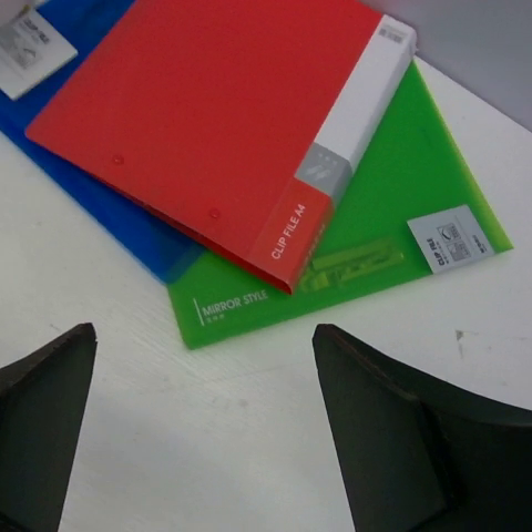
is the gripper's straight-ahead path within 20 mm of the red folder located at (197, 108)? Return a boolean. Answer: false
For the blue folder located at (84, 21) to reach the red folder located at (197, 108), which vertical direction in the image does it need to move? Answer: down
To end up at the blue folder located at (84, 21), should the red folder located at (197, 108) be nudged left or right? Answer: left
